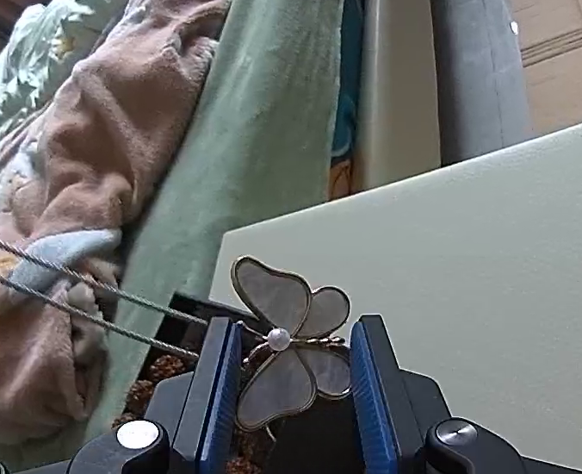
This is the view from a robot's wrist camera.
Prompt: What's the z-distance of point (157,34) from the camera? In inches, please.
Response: 21.2 inches

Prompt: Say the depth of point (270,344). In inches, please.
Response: 5.0 inches

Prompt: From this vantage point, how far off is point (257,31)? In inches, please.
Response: 19.9 inches

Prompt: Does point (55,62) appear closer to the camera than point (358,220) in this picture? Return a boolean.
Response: False

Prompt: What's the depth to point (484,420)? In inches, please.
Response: 7.5 inches

